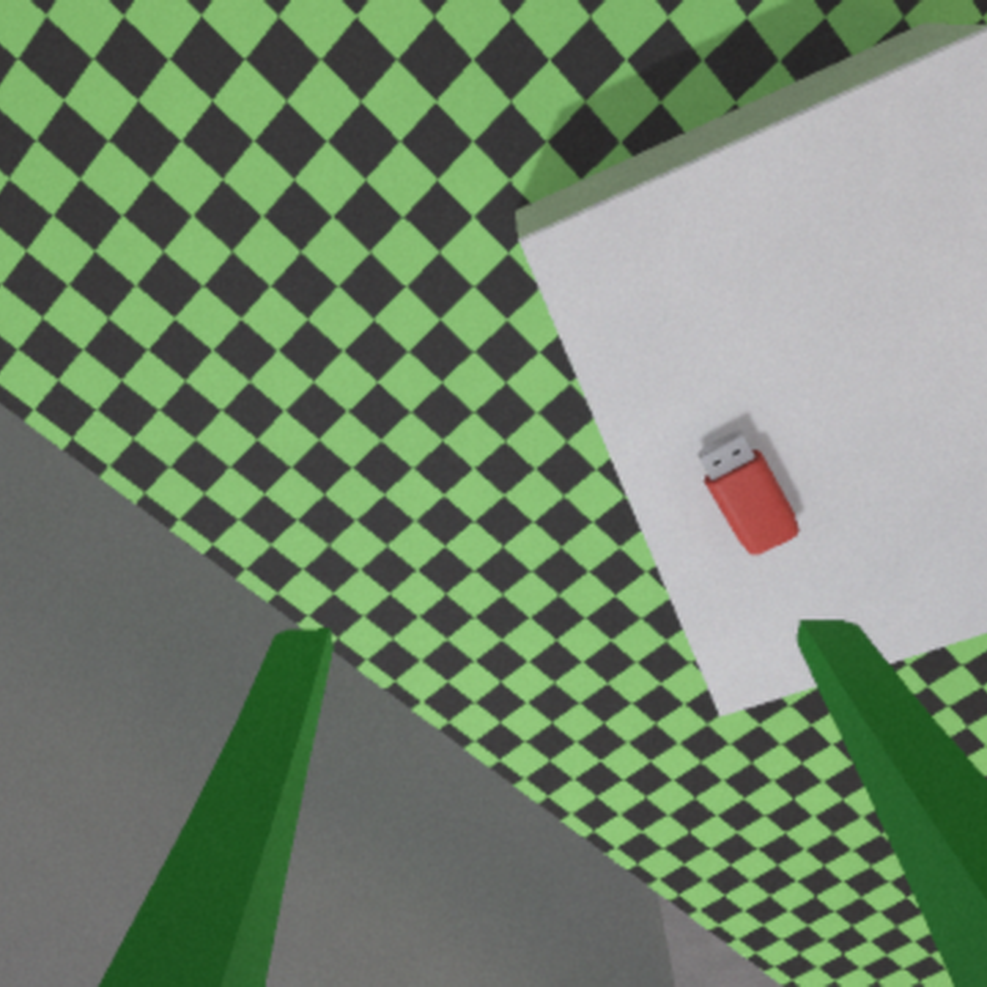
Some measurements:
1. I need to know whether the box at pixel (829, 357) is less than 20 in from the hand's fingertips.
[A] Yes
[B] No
A
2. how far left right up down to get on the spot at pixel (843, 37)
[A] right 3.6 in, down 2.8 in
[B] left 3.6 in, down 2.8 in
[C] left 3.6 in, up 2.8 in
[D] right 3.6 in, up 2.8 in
D
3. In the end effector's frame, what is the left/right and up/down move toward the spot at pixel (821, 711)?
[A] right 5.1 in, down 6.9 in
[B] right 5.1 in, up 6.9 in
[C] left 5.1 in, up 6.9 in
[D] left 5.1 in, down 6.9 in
A
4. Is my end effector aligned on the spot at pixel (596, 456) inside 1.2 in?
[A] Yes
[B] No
B
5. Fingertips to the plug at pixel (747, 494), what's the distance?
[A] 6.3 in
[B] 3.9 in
A
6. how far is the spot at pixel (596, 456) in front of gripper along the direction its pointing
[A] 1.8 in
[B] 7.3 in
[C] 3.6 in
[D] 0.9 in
B
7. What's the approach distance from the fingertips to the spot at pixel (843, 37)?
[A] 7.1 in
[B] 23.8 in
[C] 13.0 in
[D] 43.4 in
A
